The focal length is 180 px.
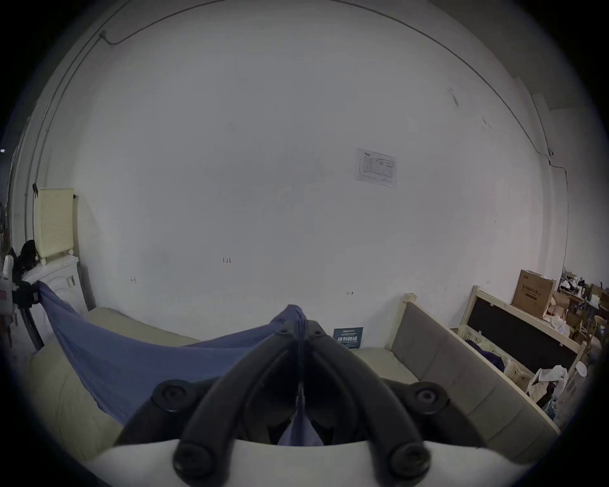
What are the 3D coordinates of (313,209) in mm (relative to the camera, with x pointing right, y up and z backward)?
(39, 151, -786)

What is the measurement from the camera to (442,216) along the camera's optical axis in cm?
87.4

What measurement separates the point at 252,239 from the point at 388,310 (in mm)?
836

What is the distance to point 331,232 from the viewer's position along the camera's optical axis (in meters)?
0.813

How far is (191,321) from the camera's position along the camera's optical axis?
0.801 metres

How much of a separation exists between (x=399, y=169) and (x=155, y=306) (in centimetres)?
153.8

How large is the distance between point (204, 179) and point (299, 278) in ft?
2.086

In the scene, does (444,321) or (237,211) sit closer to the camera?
(237,211)

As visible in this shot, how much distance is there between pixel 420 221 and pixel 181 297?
1345 mm

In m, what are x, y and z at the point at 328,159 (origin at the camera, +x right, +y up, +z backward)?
(0.107, 0.380, -0.756)

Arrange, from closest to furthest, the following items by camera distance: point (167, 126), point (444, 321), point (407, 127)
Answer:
point (167, 126)
point (407, 127)
point (444, 321)

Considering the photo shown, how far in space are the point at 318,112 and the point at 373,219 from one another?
58.4 cm

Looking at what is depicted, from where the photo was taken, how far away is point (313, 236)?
0.806 meters

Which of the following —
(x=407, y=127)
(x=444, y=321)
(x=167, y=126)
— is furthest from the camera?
(x=444, y=321)

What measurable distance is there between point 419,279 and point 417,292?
0.272 feet

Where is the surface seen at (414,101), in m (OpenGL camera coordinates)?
(0.670, 0.867, -0.737)

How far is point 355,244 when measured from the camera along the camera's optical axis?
836 mm

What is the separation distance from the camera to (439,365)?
489 millimetres

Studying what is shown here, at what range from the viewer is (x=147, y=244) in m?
0.712

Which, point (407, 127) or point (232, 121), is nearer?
point (232, 121)

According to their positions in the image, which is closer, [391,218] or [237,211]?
[237,211]

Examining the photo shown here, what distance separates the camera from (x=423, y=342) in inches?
24.71

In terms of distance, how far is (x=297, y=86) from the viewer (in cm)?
66.8
